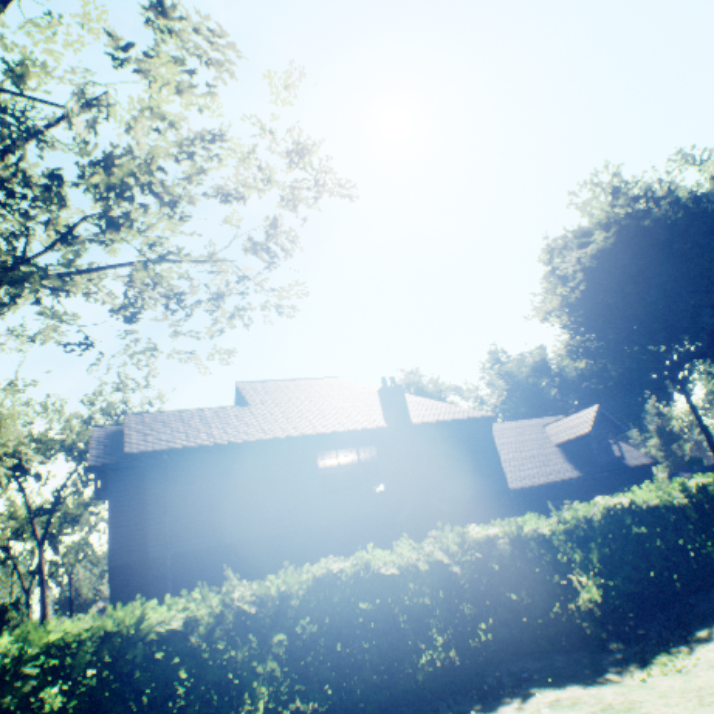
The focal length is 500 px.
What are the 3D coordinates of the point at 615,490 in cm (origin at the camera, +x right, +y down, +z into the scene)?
(1327, 680, 2543)

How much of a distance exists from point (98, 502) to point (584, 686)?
37.6m

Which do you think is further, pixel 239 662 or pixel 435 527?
pixel 435 527

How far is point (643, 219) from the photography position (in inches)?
1704

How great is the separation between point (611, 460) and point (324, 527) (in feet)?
54.3

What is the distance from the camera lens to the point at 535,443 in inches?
1102

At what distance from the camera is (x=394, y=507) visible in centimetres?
2047

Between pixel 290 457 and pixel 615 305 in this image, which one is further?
pixel 615 305

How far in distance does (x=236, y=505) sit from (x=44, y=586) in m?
26.7

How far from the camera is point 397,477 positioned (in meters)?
21.0

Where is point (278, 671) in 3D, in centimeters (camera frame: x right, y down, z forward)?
(-145, 582, 948)

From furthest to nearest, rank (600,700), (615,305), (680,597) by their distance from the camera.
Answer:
1. (615,305)
2. (680,597)
3. (600,700)

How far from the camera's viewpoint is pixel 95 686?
7176mm

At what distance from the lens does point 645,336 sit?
50248 millimetres

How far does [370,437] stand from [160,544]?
887 cm

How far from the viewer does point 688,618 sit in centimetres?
1017

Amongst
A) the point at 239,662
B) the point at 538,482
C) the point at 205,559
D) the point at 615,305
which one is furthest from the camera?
the point at 615,305

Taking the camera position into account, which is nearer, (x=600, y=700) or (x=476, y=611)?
(x=600, y=700)

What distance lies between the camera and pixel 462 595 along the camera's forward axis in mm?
10069

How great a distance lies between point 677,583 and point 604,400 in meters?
56.7

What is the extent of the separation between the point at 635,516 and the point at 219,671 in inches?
391

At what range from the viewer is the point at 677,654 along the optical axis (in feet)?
27.8

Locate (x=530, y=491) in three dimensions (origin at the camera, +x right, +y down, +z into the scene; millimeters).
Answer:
(8153, 6297, 23359)
